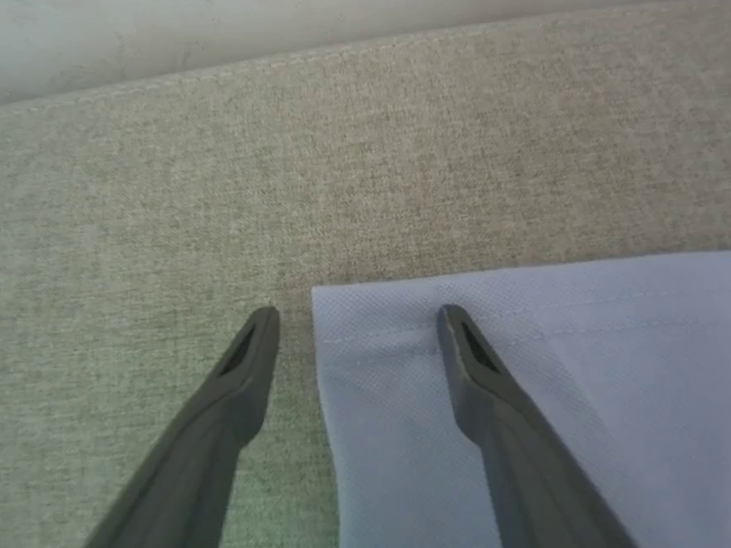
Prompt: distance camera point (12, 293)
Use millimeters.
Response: About 135 millimeters

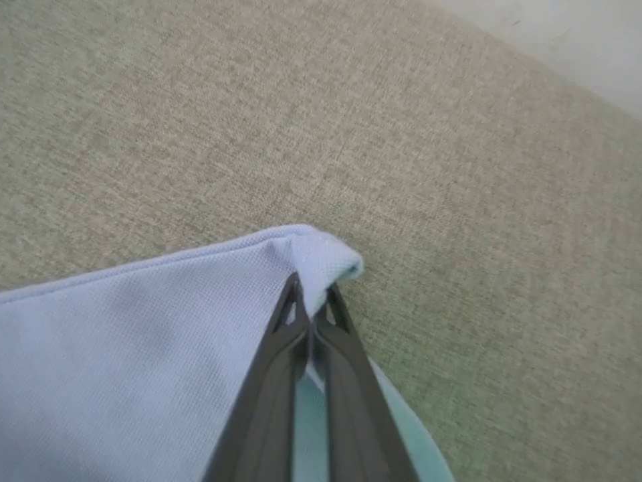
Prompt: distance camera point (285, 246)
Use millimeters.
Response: About 112 millimeters

